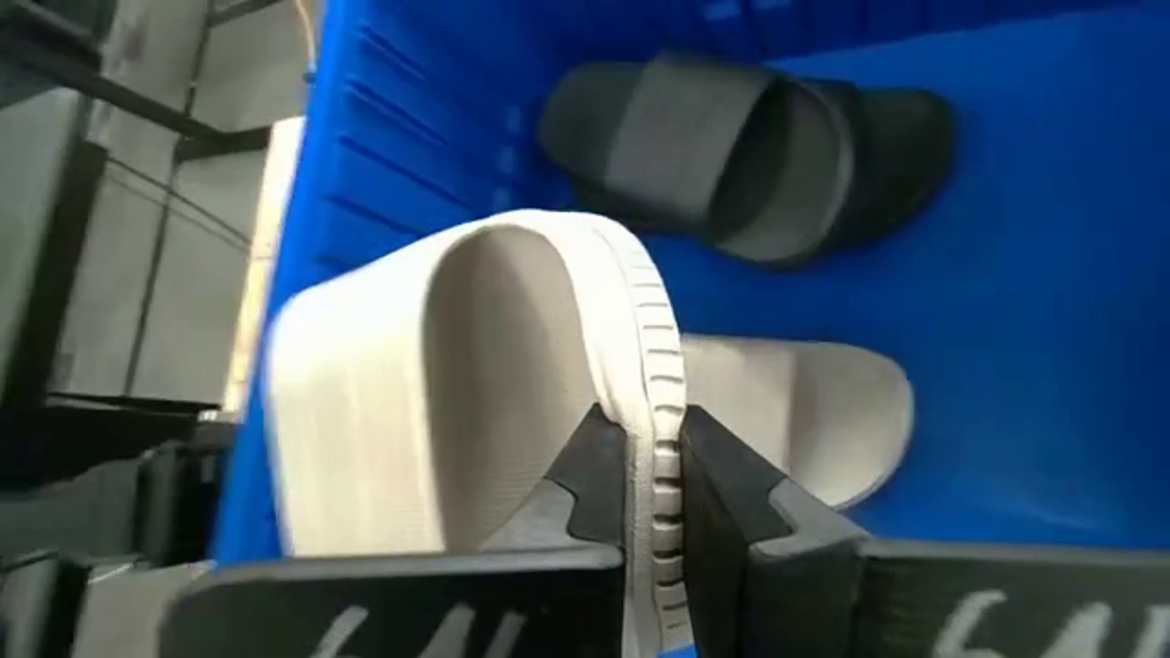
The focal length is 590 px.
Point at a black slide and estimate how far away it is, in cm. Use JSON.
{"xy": [750, 148], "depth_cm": 29.0}
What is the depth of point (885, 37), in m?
0.313
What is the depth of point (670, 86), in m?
0.298
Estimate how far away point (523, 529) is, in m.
0.063
